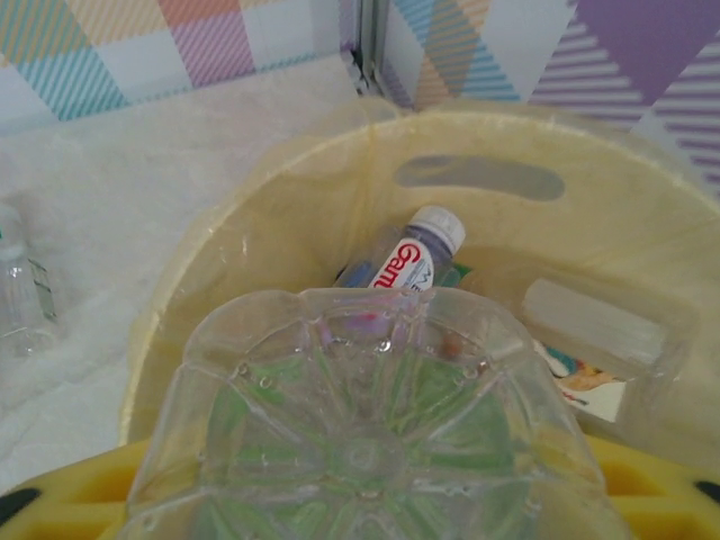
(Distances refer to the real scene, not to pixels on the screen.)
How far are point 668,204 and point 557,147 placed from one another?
5.4cm

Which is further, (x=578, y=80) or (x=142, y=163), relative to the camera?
(x=142, y=163)

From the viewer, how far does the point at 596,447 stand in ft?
0.241

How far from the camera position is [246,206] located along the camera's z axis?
17.7cm

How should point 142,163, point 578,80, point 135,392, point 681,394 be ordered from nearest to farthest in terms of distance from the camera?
1. point 135,392
2. point 681,394
3. point 578,80
4. point 142,163

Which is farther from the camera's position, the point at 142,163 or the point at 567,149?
the point at 142,163

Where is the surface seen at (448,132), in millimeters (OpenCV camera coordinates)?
(43, -63, 201)

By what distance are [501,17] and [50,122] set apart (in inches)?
21.71

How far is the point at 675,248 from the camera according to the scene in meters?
0.202

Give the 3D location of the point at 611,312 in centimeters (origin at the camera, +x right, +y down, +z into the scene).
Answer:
(14.6, 2.3, 25.0)

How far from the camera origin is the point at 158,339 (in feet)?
0.518

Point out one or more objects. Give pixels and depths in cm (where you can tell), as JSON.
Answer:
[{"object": "white-capped bottle", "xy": [420, 257], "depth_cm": 22.4}, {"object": "held bottle", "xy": [366, 416]}, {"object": "bin", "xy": [484, 119], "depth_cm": 19.4}]

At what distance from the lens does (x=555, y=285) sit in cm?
27.2

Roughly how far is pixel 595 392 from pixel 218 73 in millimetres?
588

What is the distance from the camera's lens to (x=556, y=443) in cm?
7.4

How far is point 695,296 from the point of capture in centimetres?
20.6

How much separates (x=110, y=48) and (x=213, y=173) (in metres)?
0.184

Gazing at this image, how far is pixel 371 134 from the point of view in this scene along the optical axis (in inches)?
7.58
